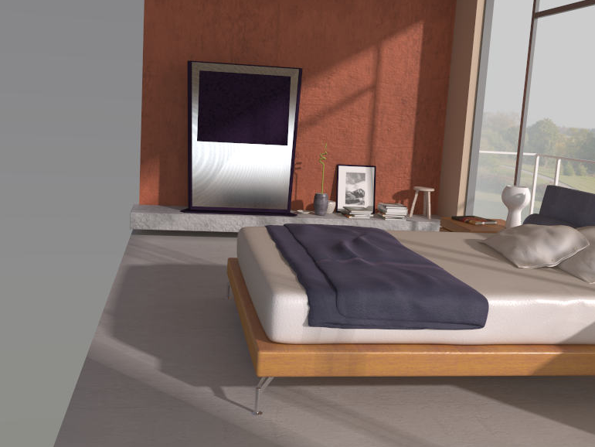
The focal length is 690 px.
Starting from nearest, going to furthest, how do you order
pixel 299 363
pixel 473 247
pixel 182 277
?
pixel 299 363
pixel 473 247
pixel 182 277

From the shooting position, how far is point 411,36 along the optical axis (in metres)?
7.81

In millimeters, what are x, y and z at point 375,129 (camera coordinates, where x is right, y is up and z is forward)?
(896, 1085, 7923)

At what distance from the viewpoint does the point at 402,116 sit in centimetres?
795

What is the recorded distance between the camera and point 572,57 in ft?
73.8

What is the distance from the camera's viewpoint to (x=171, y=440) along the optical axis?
290cm

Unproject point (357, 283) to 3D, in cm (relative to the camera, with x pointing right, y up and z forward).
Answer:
(29, -29, 333)

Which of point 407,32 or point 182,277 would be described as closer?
point 182,277

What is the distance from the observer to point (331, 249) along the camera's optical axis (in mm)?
4066

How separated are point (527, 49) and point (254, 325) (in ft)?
72.5

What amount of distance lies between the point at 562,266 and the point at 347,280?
1.47 metres

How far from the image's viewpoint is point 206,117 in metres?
7.15

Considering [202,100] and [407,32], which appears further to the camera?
[407,32]

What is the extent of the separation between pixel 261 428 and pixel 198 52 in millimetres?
5259

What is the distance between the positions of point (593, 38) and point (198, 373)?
72.4 ft

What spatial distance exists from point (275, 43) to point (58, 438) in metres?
5.58

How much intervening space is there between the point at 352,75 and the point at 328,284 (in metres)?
4.86

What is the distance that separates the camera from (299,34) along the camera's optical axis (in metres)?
7.59

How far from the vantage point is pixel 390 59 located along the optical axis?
781 centimetres

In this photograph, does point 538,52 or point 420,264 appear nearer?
point 420,264

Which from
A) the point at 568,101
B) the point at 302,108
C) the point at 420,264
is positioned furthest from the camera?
the point at 568,101

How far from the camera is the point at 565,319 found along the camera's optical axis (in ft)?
11.3

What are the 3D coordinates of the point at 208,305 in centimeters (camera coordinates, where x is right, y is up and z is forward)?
(-64, -58, 489)
